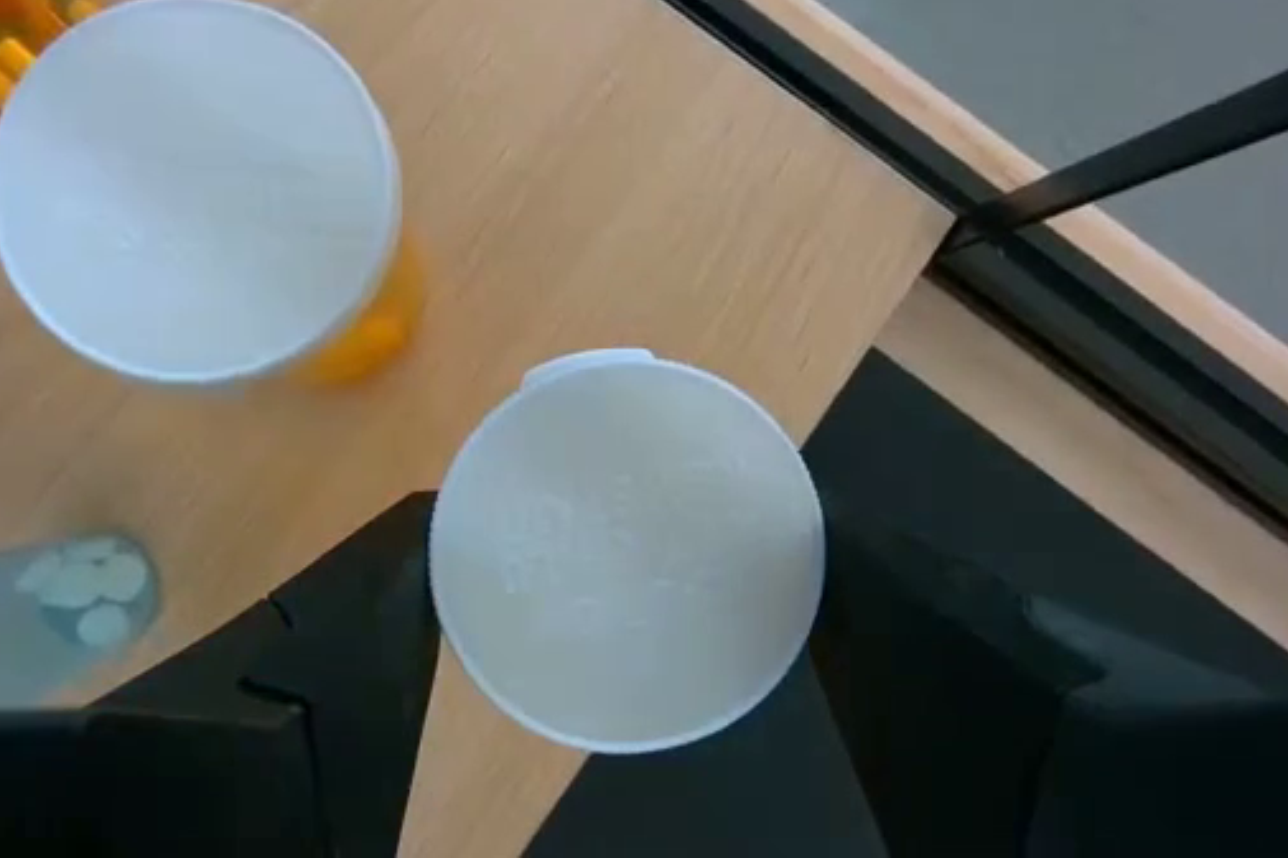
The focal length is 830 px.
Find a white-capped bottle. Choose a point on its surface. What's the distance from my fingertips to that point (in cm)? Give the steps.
Where the fingertips would meet: at (638, 543), depth ≈ 10.9 cm
White-capped bottle: at (627, 586), depth ≈ 9.4 cm
Ahead = object depth − fingertip depth = 9.4 − 10.9 = -1.5 cm
Right of the fingertips ≈ -0.3 cm
Down from the fingertips ≈ 0.2 cm
Total distance = √(ahead² + right² + down²) = √((-1.5)² + (-0.3)² + 0.2²) = 1.5 cm
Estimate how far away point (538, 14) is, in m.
0.161
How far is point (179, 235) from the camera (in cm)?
9.1
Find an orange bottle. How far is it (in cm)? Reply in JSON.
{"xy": [199, 184], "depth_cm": 9.1}
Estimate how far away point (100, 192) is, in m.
0.091
